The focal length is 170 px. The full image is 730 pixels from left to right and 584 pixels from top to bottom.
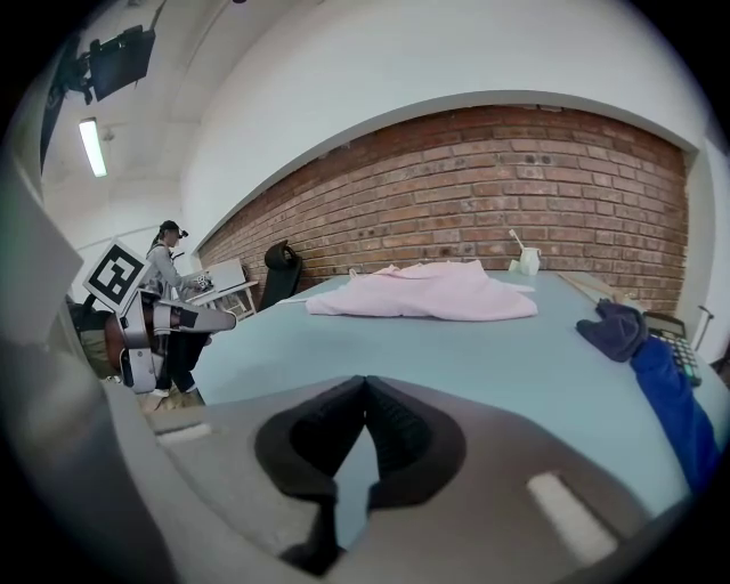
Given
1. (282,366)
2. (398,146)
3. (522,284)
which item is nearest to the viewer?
(282,366)

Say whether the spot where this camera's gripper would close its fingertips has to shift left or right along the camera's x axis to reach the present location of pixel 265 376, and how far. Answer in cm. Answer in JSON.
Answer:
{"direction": "left", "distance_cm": 16.1}

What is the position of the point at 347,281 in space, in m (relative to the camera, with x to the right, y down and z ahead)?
(-0.096, -0.043, 0.787)

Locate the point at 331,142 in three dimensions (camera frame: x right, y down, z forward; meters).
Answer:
(-0.169, -0.685, 0.638)

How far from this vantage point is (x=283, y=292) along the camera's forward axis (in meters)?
0.913

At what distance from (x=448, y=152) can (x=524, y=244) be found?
18.65 inches

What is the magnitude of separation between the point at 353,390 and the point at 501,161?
84.5 cm

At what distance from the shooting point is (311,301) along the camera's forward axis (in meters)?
0.461

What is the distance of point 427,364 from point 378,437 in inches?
6.17

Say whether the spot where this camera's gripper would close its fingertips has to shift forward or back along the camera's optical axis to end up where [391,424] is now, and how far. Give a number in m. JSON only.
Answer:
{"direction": "back", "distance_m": 0.031}

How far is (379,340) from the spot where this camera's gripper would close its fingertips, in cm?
20.1

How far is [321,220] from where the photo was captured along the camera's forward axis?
92.9 centimetres

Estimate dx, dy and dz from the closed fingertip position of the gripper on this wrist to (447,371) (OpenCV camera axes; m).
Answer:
(0.112, 0.054, 0.097)

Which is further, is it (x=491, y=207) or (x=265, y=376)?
(x=491, y=207)

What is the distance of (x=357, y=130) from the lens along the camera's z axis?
0.580 meters

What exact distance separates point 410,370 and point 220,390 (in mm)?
305

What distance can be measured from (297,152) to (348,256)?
0.614m

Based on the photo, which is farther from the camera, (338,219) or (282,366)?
(338,219)

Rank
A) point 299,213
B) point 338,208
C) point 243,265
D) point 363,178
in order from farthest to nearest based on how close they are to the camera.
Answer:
1. point 243,265
2. point 299,213
3. point 338,208
4. point 363,178

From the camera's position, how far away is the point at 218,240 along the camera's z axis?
1.732 meters

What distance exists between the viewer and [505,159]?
1.486ft

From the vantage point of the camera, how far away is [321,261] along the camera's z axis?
40.27 inches

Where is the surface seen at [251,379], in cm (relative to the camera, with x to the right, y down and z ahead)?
(-19.3, 14.7, 23.4)

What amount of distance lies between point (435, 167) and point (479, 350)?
0.707m

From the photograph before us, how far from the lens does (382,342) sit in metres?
0.292

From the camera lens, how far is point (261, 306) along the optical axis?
3.619 ft

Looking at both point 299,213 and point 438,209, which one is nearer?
point 438,209
